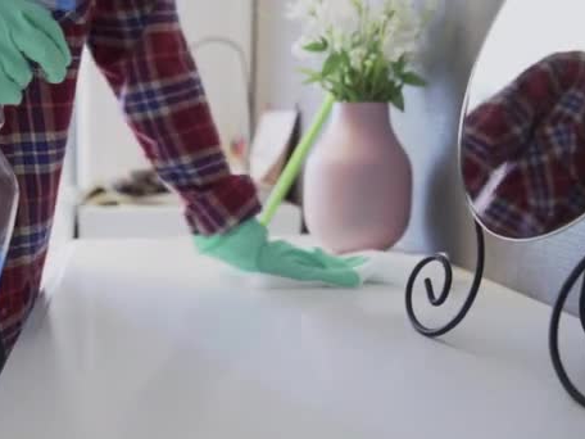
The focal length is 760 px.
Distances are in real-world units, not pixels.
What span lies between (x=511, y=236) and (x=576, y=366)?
0.36 feet

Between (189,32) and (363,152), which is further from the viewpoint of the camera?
(189,32)

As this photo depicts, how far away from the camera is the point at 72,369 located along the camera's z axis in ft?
1.66

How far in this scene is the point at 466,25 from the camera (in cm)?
96

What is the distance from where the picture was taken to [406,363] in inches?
21.9

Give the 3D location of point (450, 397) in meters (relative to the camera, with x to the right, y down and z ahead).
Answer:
(0.10, 0.11, 0.48)

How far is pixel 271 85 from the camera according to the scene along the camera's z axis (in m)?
2.07

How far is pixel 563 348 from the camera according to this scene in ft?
2.00

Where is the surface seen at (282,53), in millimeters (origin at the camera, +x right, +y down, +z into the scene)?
(-24, -414, 1902)

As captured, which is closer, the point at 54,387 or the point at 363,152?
the point at 54,387

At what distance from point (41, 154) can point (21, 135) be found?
26mm

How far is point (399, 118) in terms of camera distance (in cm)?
117

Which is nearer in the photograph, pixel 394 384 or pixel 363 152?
pixel 394 384

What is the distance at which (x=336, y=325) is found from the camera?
0.67 meters

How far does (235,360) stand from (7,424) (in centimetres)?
18

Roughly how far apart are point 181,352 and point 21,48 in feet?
0.86

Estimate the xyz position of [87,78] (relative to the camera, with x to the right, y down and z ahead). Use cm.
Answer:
(-55, -38, 203)

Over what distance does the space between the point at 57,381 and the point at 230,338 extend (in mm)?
161

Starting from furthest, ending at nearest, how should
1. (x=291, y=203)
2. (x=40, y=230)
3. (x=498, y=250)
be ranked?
(x=291, y=203) → (x=498, y=250) → (x=40, y=230)

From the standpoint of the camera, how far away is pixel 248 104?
86.9 inches

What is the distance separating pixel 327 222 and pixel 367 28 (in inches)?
10.3

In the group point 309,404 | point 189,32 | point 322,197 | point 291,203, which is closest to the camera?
point 309,404

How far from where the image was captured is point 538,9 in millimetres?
630
